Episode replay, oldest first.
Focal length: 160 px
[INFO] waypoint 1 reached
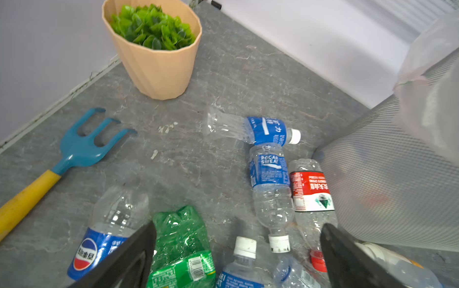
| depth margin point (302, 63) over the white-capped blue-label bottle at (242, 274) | 35.2 centimeters. |
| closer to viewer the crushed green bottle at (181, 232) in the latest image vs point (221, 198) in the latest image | The crushed green bottle at (181, 232) in the latest image. |
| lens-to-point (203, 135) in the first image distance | 33.3 centimeters. |
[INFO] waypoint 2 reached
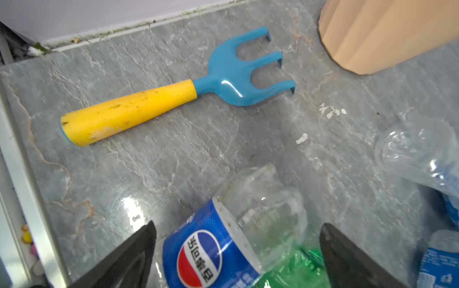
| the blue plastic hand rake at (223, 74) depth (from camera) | 15.5 centimeters. |
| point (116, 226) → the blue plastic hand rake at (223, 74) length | 15.2 centimeters. |
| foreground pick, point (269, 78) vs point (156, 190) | Point (156, 190). |
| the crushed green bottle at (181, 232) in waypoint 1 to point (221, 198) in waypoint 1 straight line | 8.7 centimeters. |
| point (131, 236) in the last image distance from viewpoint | 8.3 centimeters. |
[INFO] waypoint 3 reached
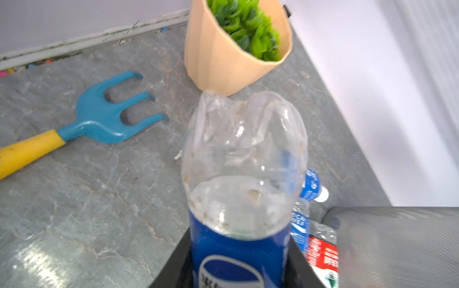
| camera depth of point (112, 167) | 20.3 centimeters. |
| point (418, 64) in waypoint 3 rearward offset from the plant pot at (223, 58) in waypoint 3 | 19.6 centimeters. |
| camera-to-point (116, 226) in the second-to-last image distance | 13.8 centimeters. |
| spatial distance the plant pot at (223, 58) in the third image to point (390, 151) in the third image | 63.3 centimeters. |
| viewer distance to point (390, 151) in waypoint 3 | 52.4 centimeters. |
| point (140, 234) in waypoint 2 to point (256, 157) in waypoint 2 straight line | 11.5 centimeters. |
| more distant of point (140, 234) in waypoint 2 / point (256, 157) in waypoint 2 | Point (256, 157) in waypoint 2. |
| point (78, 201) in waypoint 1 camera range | 23.8 centimeters. |
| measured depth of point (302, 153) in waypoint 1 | 38.7 centimeters. |
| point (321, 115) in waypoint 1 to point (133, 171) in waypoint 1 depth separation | 19.0 centimeters. |
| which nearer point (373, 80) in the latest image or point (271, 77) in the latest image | Point (271, 77) in the latest image. |
